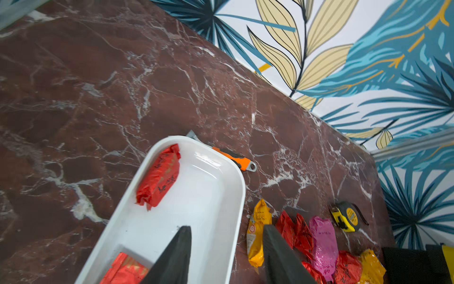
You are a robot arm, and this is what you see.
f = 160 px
remaining gripper advance to the red sachet at (x=159, y=179)	12 centimeters
distance camera to the red tea bag at (x=284, y=225)	33 centimeters
sideways alignment to the red sachet at (x=159, y=179)	left by 9 centimeters
the red tea bag at (x=284, y=225) lateral side relative to the gripper	right
